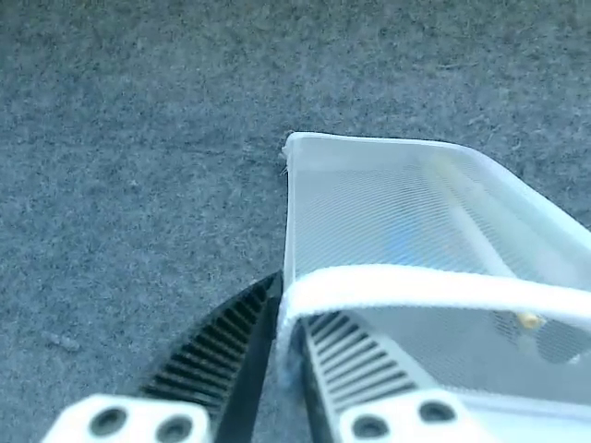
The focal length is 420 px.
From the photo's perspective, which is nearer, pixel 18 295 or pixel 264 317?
pixel 264 317

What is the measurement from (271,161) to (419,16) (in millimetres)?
147

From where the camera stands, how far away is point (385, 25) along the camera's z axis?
299 millimetres

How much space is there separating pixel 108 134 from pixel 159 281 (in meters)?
0.118

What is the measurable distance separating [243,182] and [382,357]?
222 mm

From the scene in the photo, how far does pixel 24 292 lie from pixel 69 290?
36 millimetres

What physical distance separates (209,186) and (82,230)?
100 millimetres

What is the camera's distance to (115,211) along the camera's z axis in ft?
1.009

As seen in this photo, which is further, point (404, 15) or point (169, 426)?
point (404, 15)

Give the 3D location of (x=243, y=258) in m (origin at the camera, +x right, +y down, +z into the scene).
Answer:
(-0.038, 0.025, 0.293)

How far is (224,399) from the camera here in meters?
0.083

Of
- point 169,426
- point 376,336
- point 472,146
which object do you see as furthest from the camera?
point 472,146

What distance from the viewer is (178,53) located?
1.034 ft

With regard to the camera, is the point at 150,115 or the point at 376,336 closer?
the point at 376,336

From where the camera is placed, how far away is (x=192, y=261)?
29.7cm

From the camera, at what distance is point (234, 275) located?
29.3cm

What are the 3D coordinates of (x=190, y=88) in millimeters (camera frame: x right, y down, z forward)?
(-79, -100, 311)

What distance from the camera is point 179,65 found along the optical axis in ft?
1.030

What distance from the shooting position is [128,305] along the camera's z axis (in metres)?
0.299

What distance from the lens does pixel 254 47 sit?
309 millimetres

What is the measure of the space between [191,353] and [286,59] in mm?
258

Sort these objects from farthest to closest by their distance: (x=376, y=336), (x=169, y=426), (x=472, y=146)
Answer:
(x=472, y=146) → (x=376, y=336) → (x=169, y=426)

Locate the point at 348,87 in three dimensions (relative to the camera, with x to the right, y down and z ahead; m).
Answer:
(0.037, -0.096, 0.297)
